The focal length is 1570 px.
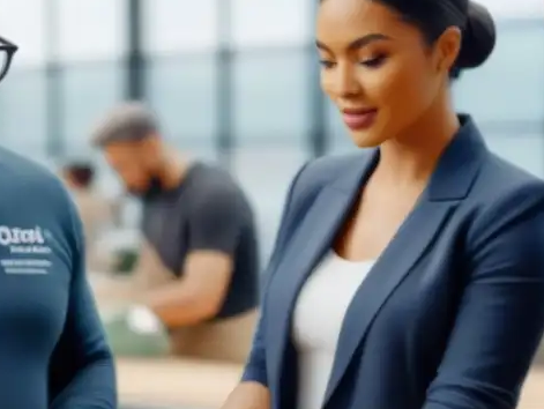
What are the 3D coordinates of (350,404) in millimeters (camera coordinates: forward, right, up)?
(1896, 95, -241)

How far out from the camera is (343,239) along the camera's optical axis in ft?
6.54

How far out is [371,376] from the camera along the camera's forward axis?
187cm

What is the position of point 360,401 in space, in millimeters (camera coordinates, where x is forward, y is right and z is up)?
(1884, 106, -235)

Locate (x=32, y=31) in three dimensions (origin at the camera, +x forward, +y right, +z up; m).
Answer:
(13.17, -2.00, 1.45)

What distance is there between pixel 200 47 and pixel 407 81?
407 inches

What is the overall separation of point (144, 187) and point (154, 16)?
7657 millimetres

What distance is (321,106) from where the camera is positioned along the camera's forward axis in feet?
37.0

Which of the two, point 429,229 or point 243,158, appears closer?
point 429,229

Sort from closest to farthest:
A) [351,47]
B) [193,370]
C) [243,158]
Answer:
[351,47] < [193,370] < [243,158]

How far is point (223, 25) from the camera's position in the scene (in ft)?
39.0

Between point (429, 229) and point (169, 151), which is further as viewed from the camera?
point (169, 151)

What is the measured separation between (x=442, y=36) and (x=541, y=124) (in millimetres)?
8272

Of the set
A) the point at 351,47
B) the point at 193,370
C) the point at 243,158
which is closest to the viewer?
the point at 351,47

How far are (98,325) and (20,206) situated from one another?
8.2 inches

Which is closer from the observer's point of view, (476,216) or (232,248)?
(476,216)

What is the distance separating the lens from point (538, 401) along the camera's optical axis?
3.45 meters

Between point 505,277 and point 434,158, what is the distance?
0.19 metres

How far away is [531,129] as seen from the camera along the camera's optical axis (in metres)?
10.1

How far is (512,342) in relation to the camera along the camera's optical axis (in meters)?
1.81

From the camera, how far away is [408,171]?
1.95 meters

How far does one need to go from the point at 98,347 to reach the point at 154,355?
247 cm

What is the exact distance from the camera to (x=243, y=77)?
469 inches
